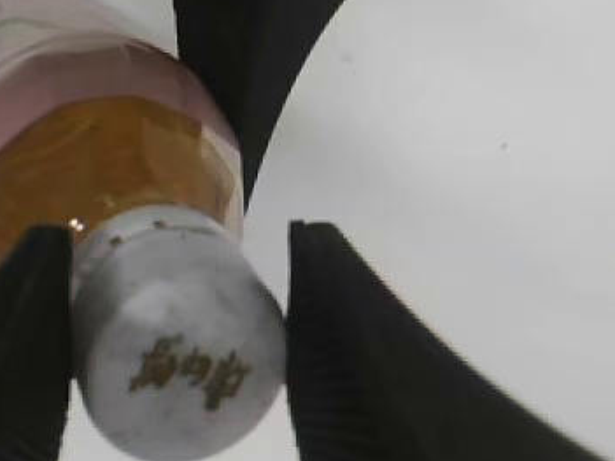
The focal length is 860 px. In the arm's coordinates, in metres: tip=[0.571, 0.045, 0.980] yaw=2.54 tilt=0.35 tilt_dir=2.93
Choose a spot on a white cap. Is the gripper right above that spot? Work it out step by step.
White cap: at (179, 363)
Where the gripper would land: (183, 293)
Offset right in the image ≈ -0.004 m
Offset up in the image ≈ -0.004 m
Image right, in the arm's axes = (cos(yaw), sin(yaw)) = (cos(2.54), sin(2.54)) = (-0.824, 0.566)
Image up, in the arm's axes = (-sin(yaw), cos(yaw)) = (-0.566, -0.824)
Move = offset right × image right + offset up × image up = -0.004 × (-0.824, 0.566) + (-0.004) × (-0.566, -0.824) = (0.006, 0.001) m
New position = tip + move = (0.571, 0.045) + (0.006, 0.001) = (0.577, 0.046) m
Distance to move = √(0.006² + 0.001²) = 0.006 m
Lined up (within 0.02 m)? 0.006 < 0.02, so yes
